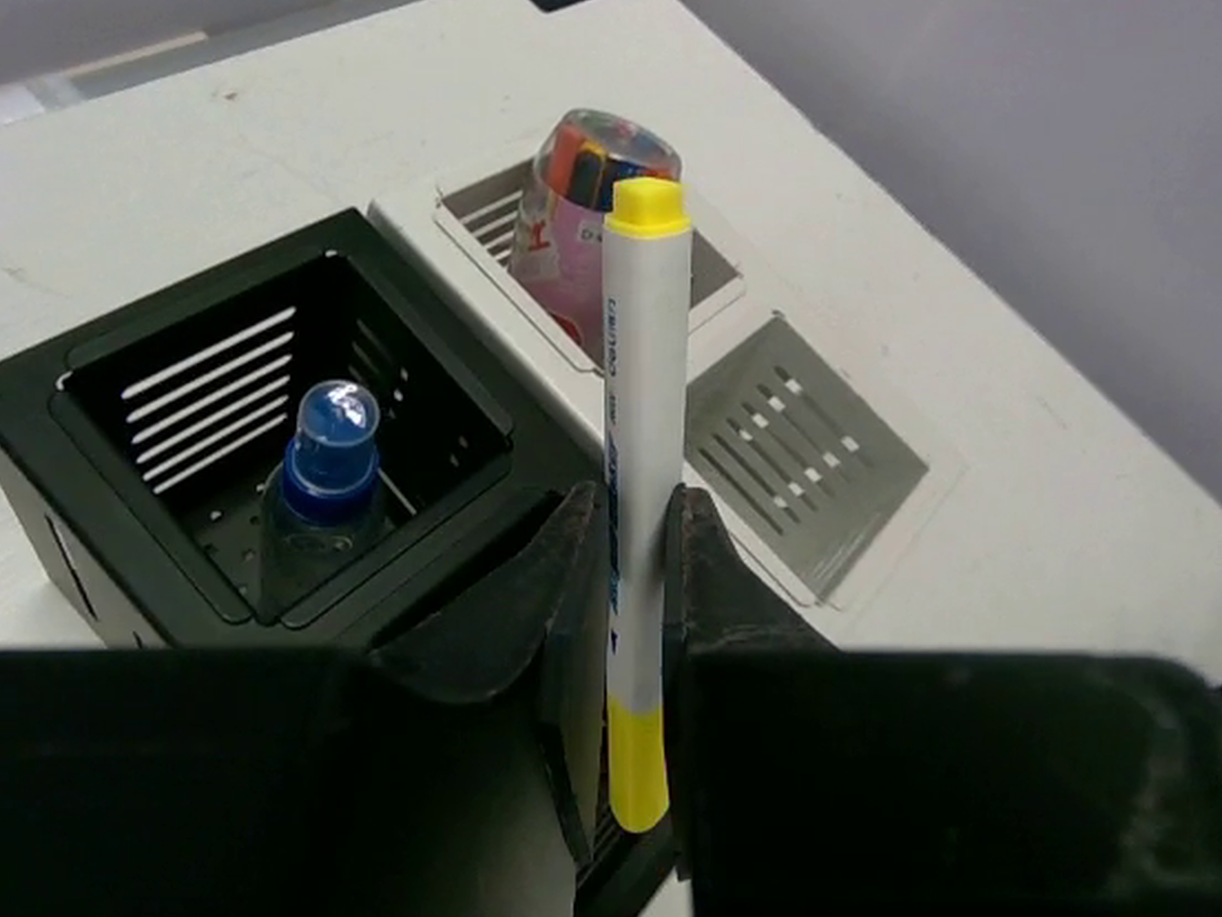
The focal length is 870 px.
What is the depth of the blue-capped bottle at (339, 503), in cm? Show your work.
Actual size: about 2.9 cm
Edges: (264, 498), (383, 507)
Size in pixels = sqrt((383 - 264)^2 + (507 - 498)^2) = 119 px
Depth = focal length * actual size / size in pixels = 870 * 2.9 / 119 = 21.2 cm
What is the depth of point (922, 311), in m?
0.546
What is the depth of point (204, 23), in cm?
45.0
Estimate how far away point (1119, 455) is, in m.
0.555
